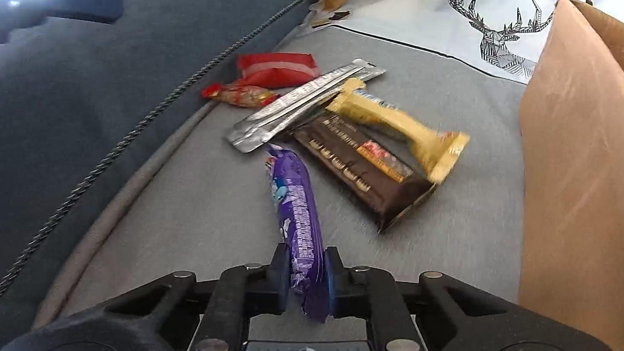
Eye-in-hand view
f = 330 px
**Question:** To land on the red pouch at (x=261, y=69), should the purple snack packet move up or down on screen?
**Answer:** up

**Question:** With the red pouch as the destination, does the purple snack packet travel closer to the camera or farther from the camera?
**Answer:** farther

